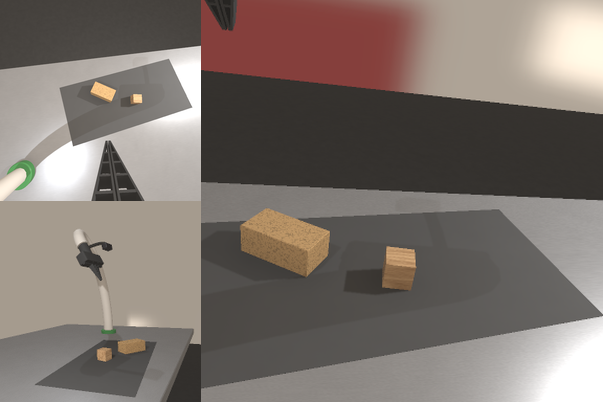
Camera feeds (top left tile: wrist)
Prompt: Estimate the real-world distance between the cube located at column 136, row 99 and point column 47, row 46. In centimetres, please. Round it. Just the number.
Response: 172

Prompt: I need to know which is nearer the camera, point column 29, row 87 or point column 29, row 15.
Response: point column 29, row 87

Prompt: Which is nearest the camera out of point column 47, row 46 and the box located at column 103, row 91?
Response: box located at column 103, row 91

